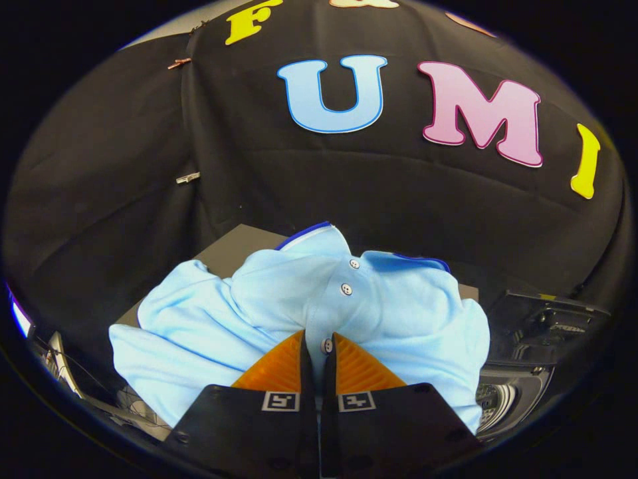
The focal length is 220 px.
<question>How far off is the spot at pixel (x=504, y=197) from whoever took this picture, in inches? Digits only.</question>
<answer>17.8</answer>
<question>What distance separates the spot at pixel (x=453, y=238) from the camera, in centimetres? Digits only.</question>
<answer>60.3</answer>
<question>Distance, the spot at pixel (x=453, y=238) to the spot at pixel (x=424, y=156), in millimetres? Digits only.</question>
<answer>307</answer>
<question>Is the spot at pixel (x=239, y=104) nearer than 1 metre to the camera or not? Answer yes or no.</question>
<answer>yes</answer>
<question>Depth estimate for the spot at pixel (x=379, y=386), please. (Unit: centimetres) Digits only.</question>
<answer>7.3</answer>
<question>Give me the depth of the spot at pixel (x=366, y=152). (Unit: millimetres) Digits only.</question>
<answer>575</answer>
